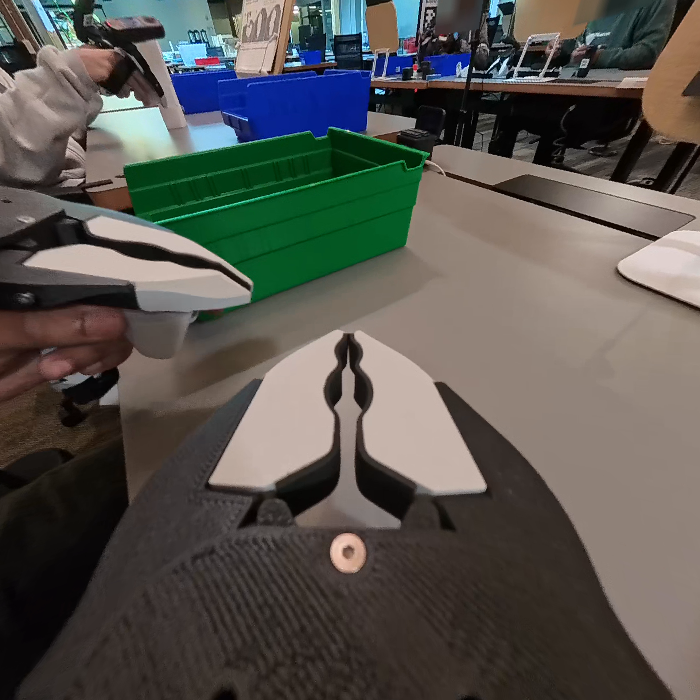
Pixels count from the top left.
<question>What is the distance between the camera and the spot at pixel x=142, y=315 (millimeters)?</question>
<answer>Around 156 mm.</answer>
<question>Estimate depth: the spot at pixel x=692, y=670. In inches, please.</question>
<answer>Around 4.8 in.</answer>
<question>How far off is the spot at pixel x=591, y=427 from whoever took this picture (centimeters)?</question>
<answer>Around 19.6 cm.</answer>
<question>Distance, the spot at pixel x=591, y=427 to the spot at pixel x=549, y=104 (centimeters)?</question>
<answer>Around 189.9 cm.</answer>
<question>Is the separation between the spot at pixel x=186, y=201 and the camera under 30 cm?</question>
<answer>No.</answer>
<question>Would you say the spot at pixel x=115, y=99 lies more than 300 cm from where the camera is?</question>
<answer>No.</answer>
